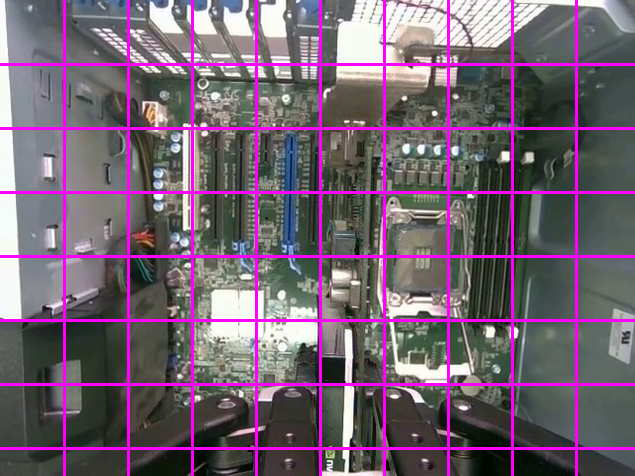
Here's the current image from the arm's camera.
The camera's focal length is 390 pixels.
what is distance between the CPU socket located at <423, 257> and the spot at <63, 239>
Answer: ~264 mm
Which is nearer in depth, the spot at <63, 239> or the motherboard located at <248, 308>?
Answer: the spot at <63, 239>
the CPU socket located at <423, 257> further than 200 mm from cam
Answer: yes
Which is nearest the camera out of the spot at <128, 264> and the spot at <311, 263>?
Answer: the spot at <128, 264>
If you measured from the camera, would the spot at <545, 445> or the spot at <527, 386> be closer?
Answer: the spot at <545, 445>
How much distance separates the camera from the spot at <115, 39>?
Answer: ~237 mm
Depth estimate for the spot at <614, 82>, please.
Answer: ~242 mm
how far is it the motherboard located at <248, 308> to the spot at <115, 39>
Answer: ~216 mm
